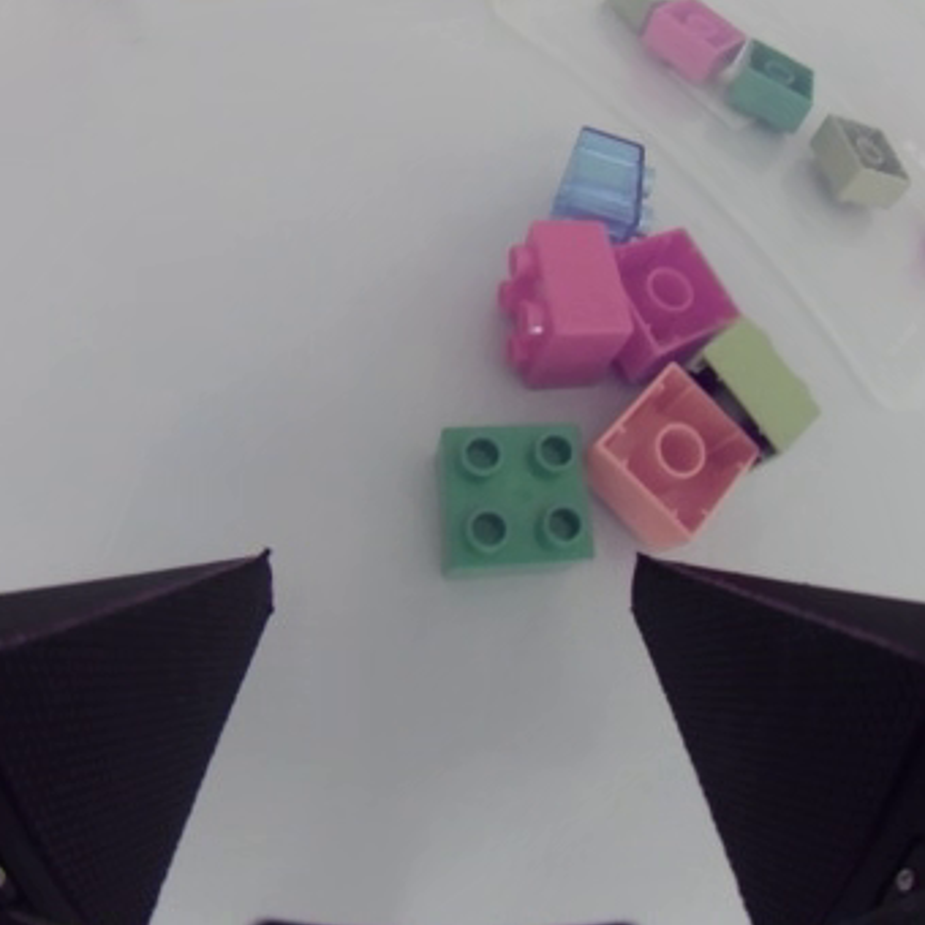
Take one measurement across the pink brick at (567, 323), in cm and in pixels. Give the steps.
Real size ≈ 4.1 cm
Opposite edges: (550, 222), (577, 383)
Size in pixels = √((577 - 550)² + (383 - 222)²) = 163 px
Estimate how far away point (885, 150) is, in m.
0.19
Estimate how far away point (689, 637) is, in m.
0.09
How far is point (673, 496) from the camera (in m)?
0.14
